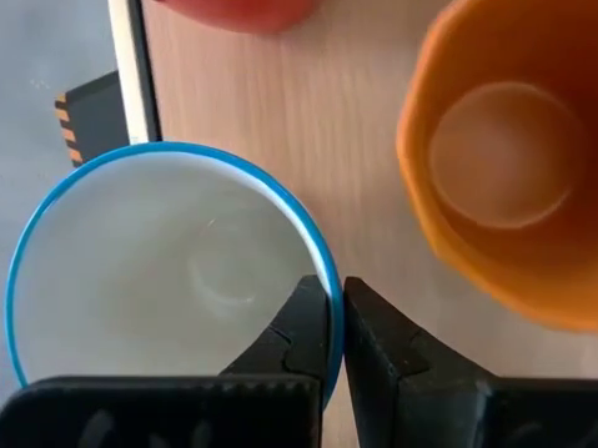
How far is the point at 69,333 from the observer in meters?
0.113

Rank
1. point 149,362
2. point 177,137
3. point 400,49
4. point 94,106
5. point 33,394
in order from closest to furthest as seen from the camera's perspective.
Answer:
point 33,394 → point 149,362 → point 400,49 → point 177,137 → point 94,106

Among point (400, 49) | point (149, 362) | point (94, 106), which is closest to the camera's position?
point (149, 362)

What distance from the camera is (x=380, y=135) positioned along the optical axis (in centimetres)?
18.3

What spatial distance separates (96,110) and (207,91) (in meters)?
1.128

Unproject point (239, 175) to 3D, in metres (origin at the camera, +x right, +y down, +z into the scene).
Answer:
(-0.015, -0.012, 0.098)

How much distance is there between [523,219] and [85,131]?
4.132 ft

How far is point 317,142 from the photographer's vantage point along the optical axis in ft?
0.620

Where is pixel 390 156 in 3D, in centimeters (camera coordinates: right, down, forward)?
(4.1, -3.0, 18.3)

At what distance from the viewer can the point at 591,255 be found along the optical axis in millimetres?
116

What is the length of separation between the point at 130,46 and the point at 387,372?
239 mm

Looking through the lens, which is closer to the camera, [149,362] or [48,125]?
[149,362]

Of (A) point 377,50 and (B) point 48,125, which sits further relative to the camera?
(B) point 48,125

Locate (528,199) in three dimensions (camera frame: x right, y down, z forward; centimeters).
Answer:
(9.8, -1.1, 17.2)

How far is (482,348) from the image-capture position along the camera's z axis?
0.183 meters

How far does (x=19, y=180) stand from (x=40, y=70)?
0.343m

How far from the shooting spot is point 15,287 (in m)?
0.103

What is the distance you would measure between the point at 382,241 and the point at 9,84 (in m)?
1.460

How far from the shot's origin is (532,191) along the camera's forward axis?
17.1 cm

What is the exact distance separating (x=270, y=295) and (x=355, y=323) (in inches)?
2.03

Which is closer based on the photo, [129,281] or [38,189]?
[129,281]

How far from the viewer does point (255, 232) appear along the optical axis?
0.130 m

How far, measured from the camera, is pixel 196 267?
135 millimetres
